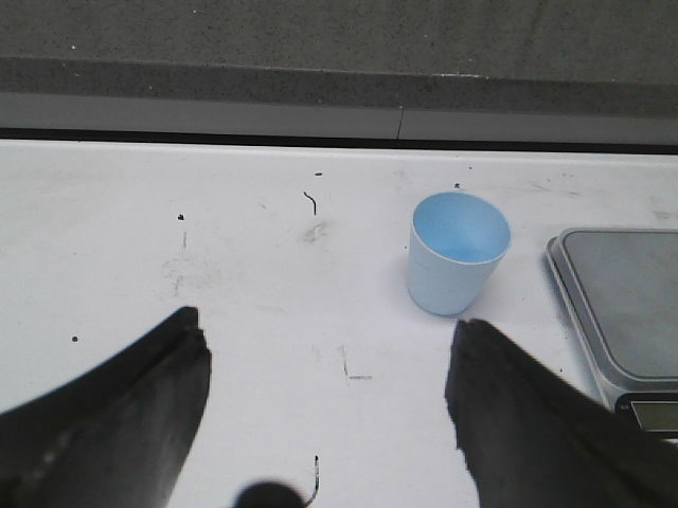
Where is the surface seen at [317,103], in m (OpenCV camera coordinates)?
(-0.023, -0.131, 0.536)

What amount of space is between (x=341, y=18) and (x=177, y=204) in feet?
0.913

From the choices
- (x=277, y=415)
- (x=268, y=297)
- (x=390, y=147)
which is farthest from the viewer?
(x=390, y=147)

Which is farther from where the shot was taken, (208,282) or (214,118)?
(214,118)

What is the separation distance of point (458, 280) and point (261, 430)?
177 mm

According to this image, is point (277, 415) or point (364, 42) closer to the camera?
point (277, 415)

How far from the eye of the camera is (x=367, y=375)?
39.4 centimetres

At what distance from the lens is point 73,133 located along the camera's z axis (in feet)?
1.851

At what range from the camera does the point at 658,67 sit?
0.554 m

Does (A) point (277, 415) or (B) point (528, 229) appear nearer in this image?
(A) point (277, 415)

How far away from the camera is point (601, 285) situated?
1.375 ft

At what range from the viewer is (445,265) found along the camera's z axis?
1.237 feet

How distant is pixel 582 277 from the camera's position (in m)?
0.424

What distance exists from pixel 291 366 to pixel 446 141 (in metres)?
0.326

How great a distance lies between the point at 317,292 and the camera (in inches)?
17.51

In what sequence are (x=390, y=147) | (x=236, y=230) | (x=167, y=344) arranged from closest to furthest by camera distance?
(x=167, y=344), (x=236, y=230), (x=390, y=147)

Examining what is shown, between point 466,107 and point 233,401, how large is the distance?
14.51 inches

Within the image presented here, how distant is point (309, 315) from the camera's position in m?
0.427

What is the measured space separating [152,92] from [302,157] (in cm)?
16.4

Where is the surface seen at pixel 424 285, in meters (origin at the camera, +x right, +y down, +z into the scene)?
(0.067, 0.043, 0.412)

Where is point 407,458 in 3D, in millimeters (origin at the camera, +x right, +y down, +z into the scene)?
(46, 155, 354)

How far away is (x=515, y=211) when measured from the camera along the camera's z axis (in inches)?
20.82

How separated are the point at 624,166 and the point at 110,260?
0.544m
